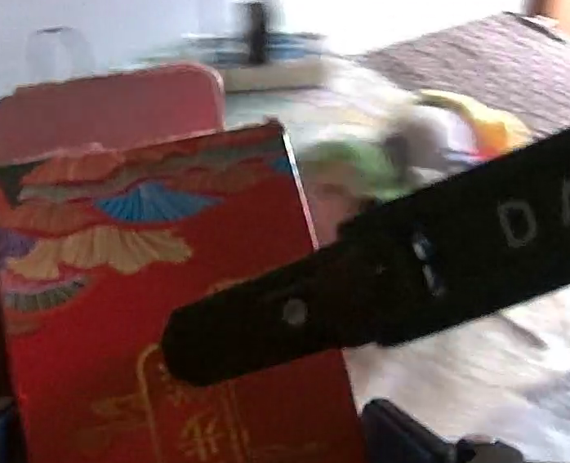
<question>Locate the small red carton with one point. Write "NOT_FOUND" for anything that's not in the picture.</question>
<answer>(112,357)</answer>
